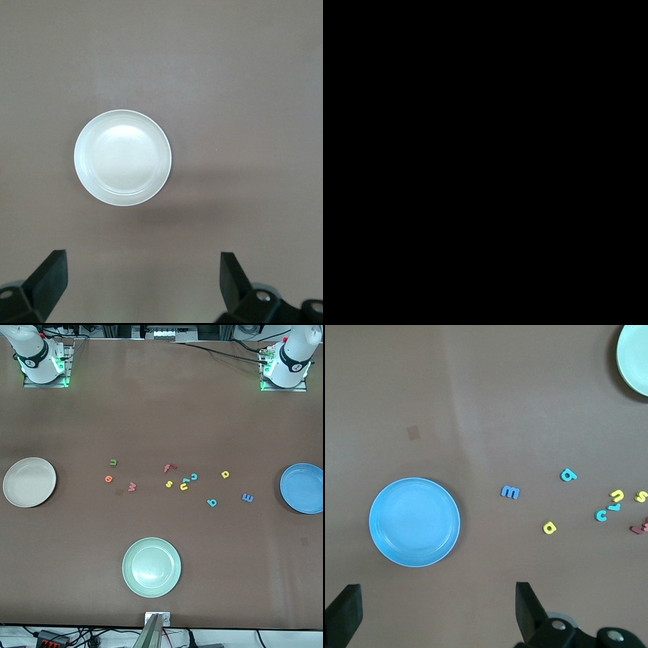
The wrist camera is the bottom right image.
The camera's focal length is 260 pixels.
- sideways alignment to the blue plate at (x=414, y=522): Left 0.08 meters.
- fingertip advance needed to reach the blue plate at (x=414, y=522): 0.42 meters.
